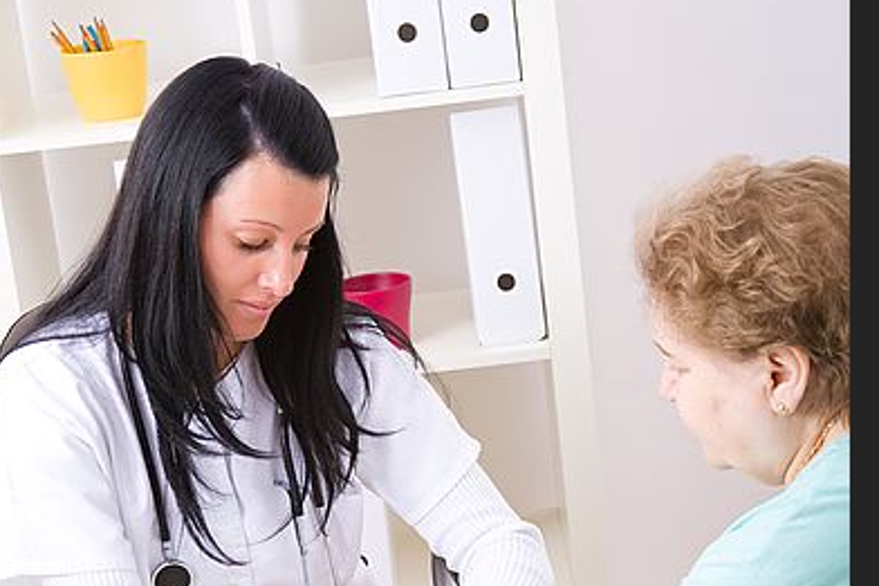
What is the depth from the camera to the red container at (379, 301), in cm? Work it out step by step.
Edge pixels: (345, 294), (412, 294)
Physical size across the view ≈ 8.8 cm
Apparent size = 412 - 345 = 67 px
Focal length ≈ 1870 px
Distance = focal length · physical size / apparent size = 1870 · 8.8 / 67 = 245.6 cm
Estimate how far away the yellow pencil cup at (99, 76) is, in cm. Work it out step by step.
Edge pixels: (62, 68), (148, 68)
Physical size across the view ≈ 11.1 cm
Apparent size = 148 - 62 = 86 px
Distance = focal length · physical size / apparent size = 1870 · 11.1 / 86 = 241.4 cm
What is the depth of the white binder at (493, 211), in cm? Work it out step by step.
Edge pixels: (484, 107), (514, 346)
Physical size across the view ≈ 31.1 cm
Apparent size = √((514 - 484)² + (346 - 107)²) = 241 px
Distance = focal length · physical size / apparent size = 1870 · 31.1 / 241 = 241.3 cm
